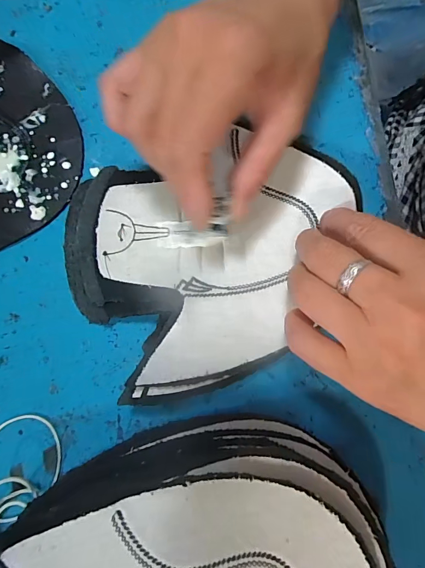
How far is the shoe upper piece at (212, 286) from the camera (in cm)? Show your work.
Edge pixels: (67, 210), (360, 210)
True size ≈ 17.3 cm
Size in pixels = 360 − 67 = 293 px
Focal length ≈ 360 px
Distance from the camera = focal length × true size / size in pixels = 360 × 17.3 / 293 = 21.3 cm
